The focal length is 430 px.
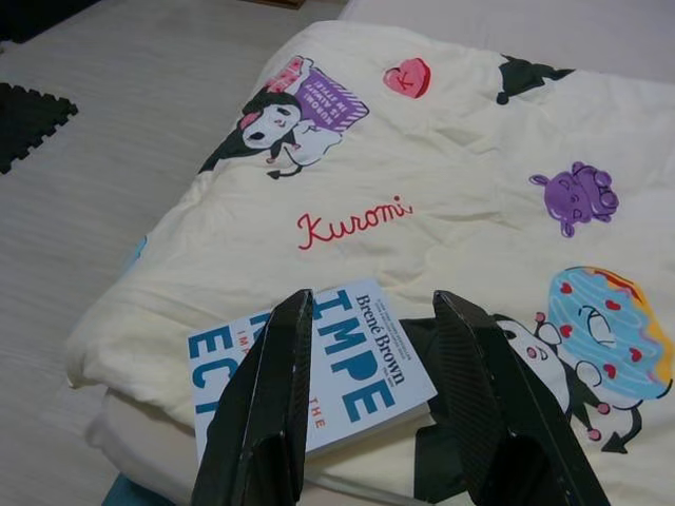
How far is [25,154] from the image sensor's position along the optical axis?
1.150 meters

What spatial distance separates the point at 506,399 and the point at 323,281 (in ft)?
1.225

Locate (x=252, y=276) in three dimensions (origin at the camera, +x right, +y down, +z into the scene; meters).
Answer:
(-0.088, 0.025, 0.443)

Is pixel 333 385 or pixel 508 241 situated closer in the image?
pixel 333 385

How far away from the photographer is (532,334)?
417 mm

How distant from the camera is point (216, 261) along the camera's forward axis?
45.2 centimetres

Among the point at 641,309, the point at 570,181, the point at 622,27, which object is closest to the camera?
the point at 641,309

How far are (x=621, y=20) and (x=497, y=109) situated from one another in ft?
1.897

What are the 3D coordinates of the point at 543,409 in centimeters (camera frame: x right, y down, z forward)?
(3.4, 2.6, 7.3)

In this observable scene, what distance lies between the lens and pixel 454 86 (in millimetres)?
628

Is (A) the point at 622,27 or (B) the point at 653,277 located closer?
(B) the point at 653,277

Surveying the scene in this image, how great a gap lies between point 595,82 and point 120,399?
74.6 cm

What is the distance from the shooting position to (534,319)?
1.400 feet

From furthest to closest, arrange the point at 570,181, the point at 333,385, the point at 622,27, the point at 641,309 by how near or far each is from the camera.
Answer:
the point at 622,27 > the point at 570,181 > the point at 641,309 > the point at 333,385

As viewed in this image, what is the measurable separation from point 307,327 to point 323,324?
0.310m

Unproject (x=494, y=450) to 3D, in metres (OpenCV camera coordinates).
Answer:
(0.026, 0.034, 0.074)

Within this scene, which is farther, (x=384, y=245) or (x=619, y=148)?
(x=619, y=148)

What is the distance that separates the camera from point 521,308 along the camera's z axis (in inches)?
17.13

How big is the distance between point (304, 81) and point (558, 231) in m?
0.397

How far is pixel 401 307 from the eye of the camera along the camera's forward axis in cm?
43.7

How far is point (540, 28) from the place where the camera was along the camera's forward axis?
33.83 inches

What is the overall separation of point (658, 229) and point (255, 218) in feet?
1.525

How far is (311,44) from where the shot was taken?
0.691 metres
